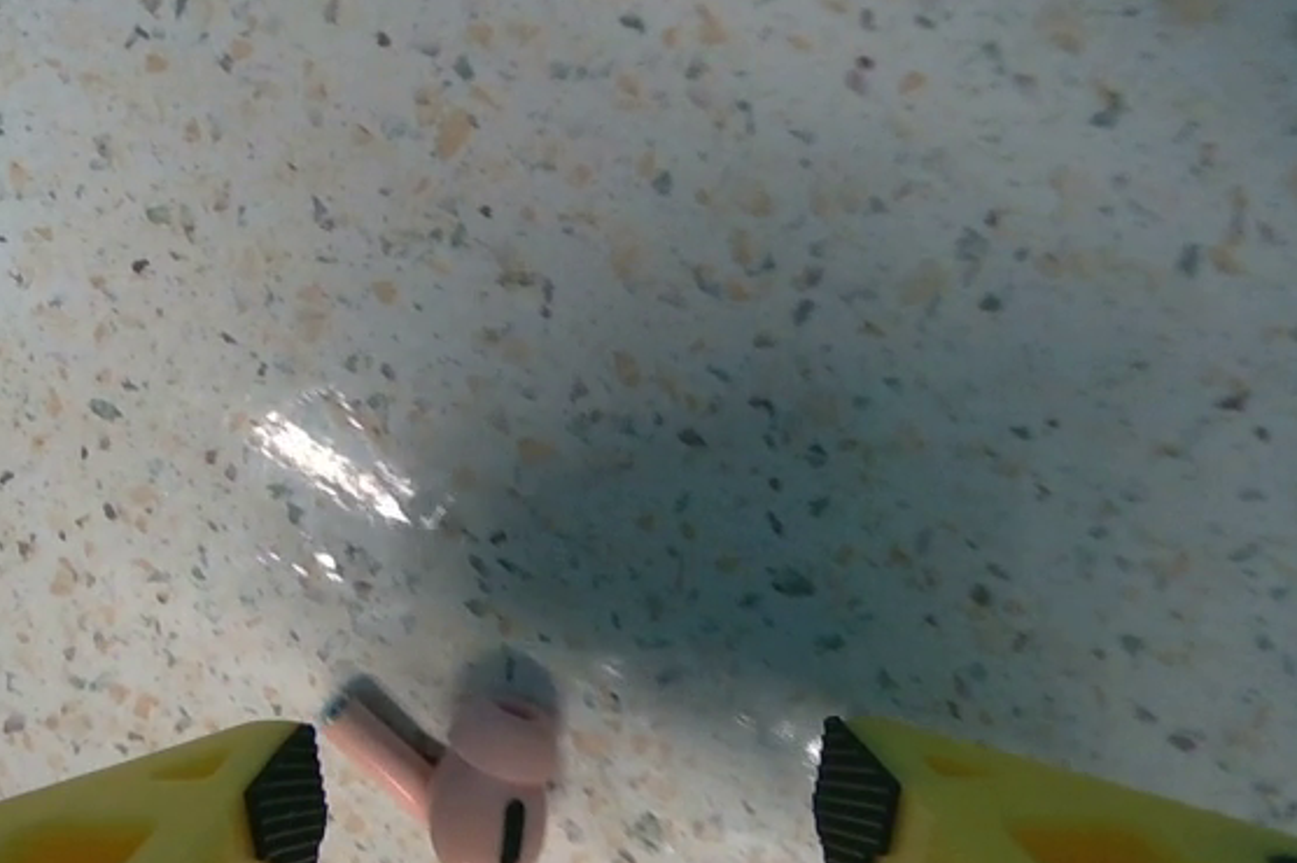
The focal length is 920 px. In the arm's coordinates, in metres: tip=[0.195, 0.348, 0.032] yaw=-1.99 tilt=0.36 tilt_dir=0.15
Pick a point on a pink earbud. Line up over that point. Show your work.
Pink earbud: at (481, 801)
Going straight down, the gripper lands at: (599, 681)
Gap right in the image ≈ -0.011 m
Gap up in the image ≈ -0.012 m
Image right, in the arm's axes = (cos(yaw), sin(yaw)) = (cos(-1.99), sin(-1.99)) = (-0.407, -0.913)
Image up, in the arm's axes = (-sin(yaw), cos(yaw)) = (0.913, -0.407)
Move = gap right × image right + gap up × image up = -0.011 × (-0.407, -0.913) + (-0.012) × (0.913, -0.407) = (-0.006, 0.015) m
Target = tip + move = (0.195, 0.348) + (-0.006, 0.015) = (0.189, 0.363) m
Distance to move = √((-0.006)² + 0.015²) = 0.016 m
Lined up already (within 0.02 m)? 0.016 < 0.02, so yes
